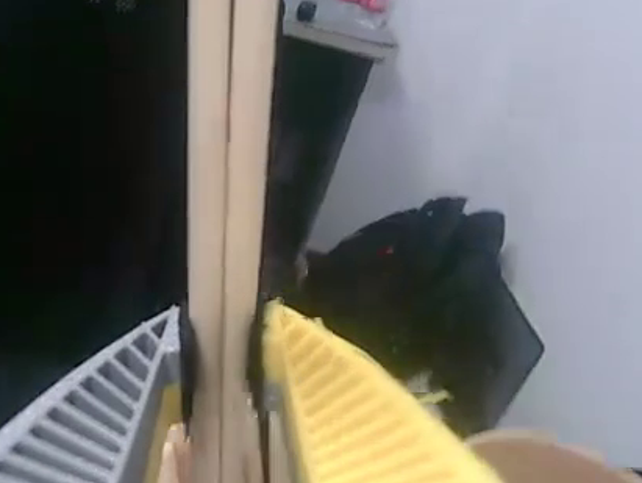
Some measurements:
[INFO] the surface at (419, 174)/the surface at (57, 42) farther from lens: The surface at (419, 174).
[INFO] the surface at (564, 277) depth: 4.2 feet.
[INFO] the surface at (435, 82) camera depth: 5.3 feet.
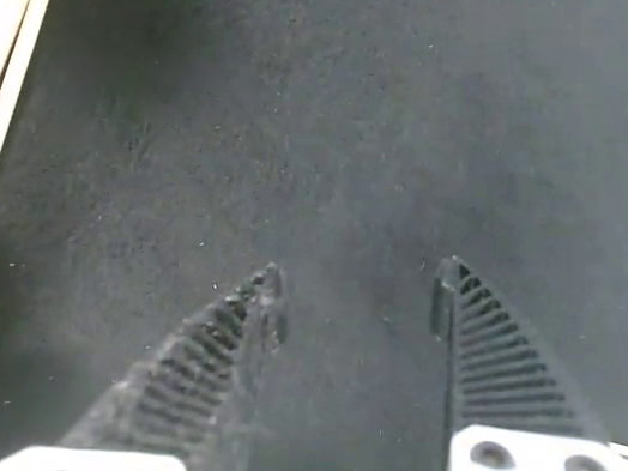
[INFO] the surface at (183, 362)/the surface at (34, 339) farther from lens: The surface at (34, 339).
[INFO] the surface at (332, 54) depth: 0.8 feet.
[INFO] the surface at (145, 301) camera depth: 0.7 feet.
